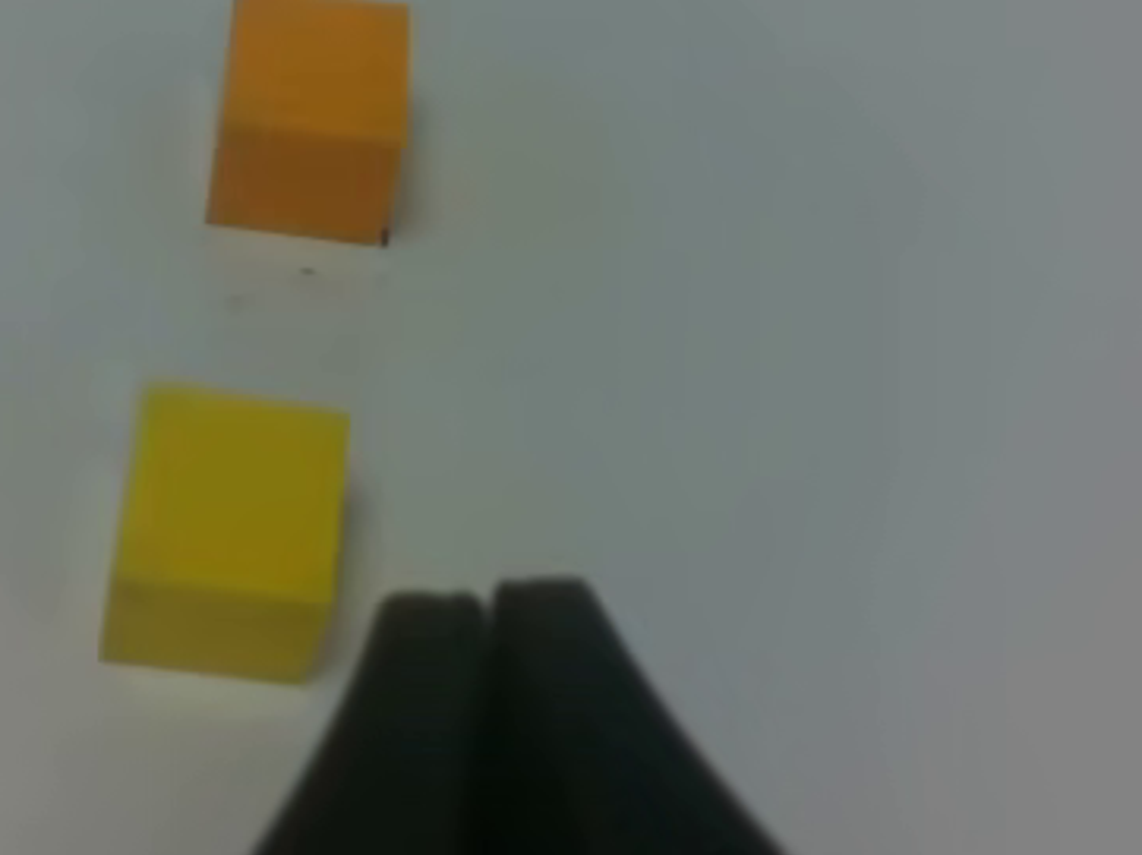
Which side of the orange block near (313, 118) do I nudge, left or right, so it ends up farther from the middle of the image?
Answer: right
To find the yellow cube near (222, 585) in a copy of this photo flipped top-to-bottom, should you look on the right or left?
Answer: left
